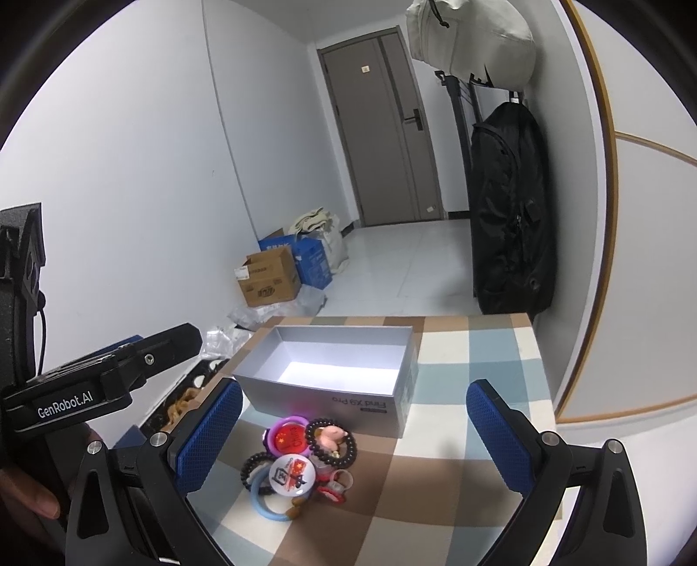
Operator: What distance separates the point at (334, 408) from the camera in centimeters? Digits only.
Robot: 23.2
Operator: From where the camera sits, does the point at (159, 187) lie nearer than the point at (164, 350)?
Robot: no
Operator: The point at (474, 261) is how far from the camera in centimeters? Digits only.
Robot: 55.3
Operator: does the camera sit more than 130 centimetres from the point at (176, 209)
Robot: no
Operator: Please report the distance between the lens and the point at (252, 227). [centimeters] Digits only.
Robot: 140.4
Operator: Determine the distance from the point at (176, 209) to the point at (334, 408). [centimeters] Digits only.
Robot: 115.6
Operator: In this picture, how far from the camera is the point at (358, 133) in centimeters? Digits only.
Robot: 218.8
